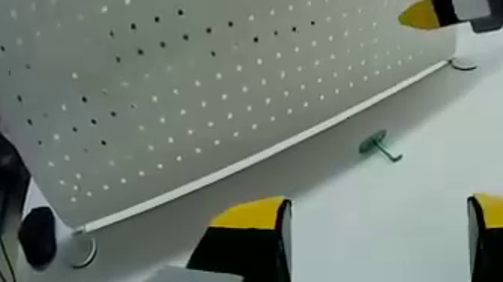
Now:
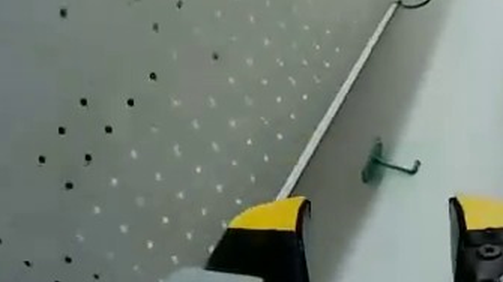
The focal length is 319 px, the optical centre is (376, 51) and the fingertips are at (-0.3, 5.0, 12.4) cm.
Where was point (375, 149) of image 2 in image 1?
[378, 135]
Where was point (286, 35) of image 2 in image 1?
[359, 37]
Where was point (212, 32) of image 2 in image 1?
[316, 9]
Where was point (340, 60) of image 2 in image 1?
[387, 75]
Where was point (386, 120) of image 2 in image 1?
[397, 124]
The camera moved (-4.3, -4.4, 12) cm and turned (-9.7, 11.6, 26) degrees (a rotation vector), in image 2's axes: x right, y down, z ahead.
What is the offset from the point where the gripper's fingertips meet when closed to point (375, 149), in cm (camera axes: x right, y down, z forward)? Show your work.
Match in image 1: (378, 135)
Lens distortion: small
Corrected for the turn = (378, 135) rotated by (9.7, -11.6, -26) degrees = (340, 86)
Parallax in y = 86 - 149 = -63 px
Pixels from centre = 86 - 51 = 35 px
Depth = (focal length · move down - pixels from centre · move ahead) / parallax = (319 · (-4.4) - 35 · 12) / (-63) = (-1403.6 - 420) / (-63) = -1823.6 / (-63) = 28.9 cm
Right of the camera ≈ -0.1 cm
Down from the camera ≈ 9.2 cm
Offset = (right, down, depth) - fingertips = (-0.1, 9.2, 28.9) - (-0.3, 5.0, 12.4) = (0.2, 4.2, 16.5) cm
If I closed now, would that point be between the fingertips? no
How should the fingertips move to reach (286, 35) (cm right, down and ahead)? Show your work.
Match in image 1: (359, 37)
Lens distortion: small
Corrected for the turn = (359, 37) rotated by (9.7, -11.6, -26) degrees = (276, 7)
Parallax in y = 7 - 35 = -28 px
Pixels from centre = 7 - 51 = -44 px
Depth = (focal length · move down - pixels from centre · move ahead) / parallax = (319 · (-4.4) - (-44) · 12) / (-28) = (-1403.6 - (-528)) / (-28) = -875.6 / (-28) = 31.3 cm
Right of the camera ≈ -9.2 cm
Down from the camera ≈ -1.7 cm
Offset = (right, down, depth) - fingertips = (-9.2, -1.7, 31.3) - (-0.3, 5.0, 12.4) = (-8.9, -6.7, 18.9) cm
If I closed now, would that point be between the fingertips? no
